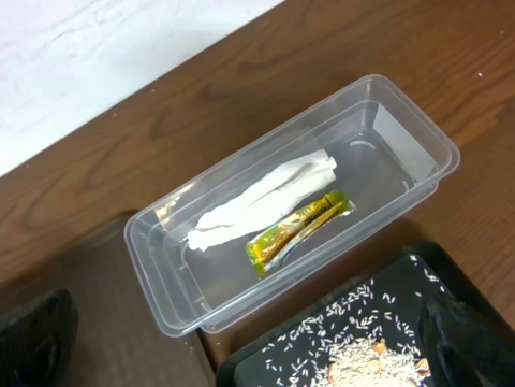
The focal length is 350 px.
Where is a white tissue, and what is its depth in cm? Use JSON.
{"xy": [300, 176], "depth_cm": 41.3}
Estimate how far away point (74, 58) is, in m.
0.462
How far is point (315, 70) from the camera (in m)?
0.502
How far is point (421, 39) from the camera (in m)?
0.485
